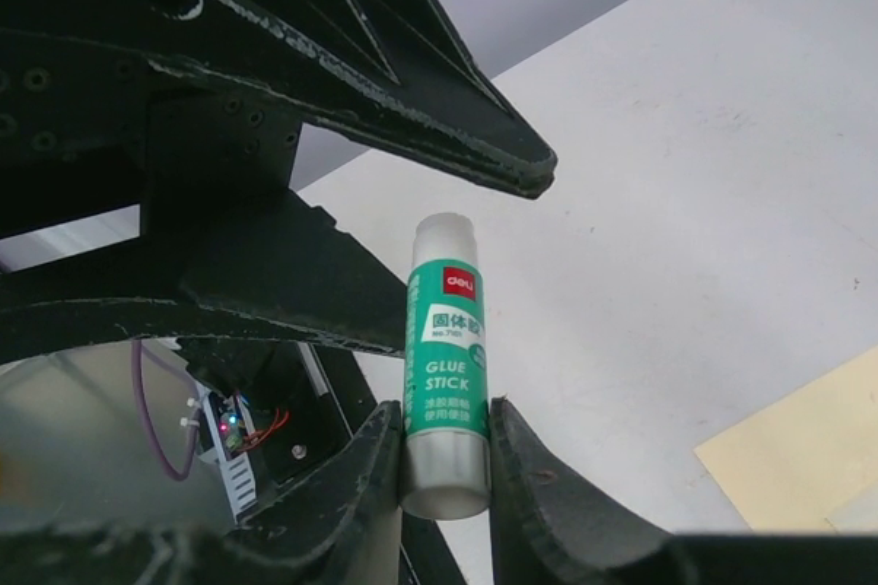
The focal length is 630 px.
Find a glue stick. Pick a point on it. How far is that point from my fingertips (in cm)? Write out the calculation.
Where the fingertips would meet: at (447, 413), depth: about 14.9 cm
Glue stick: at (447, 349), depth: about 13.7 cm
Ahead = object depth - fingertip depth = 13.7 - 14.9 = -1.2 cm
Right of the fingertips: about 0.0 cm
Down from the fingertips: about -1.5 cm
Total distance = sqrt(ahead^2 + right^2 + down^2) = sqrt((-1.2)^2 + 0.0^2 + (-1.5)^2) = 1.9 cm
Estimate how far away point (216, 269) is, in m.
0.170
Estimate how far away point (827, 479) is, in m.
0.461
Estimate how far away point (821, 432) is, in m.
0.478
